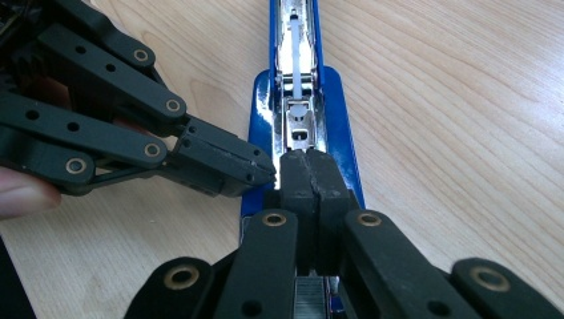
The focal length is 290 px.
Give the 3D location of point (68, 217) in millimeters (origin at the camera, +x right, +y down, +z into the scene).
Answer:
(-111, 30, 149)

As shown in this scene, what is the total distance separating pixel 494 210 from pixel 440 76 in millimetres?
80

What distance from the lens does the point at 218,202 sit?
0.15 metres

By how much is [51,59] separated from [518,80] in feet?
0.73

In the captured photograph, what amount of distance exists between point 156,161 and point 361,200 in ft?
0.27

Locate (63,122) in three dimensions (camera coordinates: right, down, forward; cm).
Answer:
(-6.5, -1.1, 8.6)

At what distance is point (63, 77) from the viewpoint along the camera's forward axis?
0.333 ft

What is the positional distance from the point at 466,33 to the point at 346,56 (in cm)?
7.7

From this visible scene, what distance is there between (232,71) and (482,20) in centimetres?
16.1

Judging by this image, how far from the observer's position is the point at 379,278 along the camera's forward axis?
0.05 metres

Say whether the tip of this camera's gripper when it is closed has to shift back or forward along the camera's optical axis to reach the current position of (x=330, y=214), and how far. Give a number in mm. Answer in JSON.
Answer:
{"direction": "back", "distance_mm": 36}

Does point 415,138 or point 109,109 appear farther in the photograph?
point 415,138

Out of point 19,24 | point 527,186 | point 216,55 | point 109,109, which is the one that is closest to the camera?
point 19,24

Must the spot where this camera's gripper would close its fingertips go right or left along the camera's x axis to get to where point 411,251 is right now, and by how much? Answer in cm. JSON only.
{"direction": "right", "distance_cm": 1.8}

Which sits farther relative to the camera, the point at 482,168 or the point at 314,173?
the point at 482,168

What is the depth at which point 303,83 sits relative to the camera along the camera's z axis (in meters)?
0.13

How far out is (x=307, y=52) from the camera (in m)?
0.14

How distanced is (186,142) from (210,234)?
0.179ft

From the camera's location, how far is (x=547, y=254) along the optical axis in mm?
126

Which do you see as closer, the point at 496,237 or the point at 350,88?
the point at 496,237

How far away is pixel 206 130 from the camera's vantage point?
0.11 metres

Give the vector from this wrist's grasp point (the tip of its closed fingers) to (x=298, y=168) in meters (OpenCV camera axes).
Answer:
(-0.003, -0.004, -0.021)

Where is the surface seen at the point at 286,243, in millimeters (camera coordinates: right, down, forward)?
(1, 18, 63)

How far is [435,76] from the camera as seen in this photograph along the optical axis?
0.17 meters

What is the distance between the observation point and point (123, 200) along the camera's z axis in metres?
0.15

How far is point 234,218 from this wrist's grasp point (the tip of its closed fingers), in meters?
0.05

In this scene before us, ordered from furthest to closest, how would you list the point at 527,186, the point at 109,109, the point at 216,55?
the point at 216,55 > the point at 527,186 > the point at 109,109
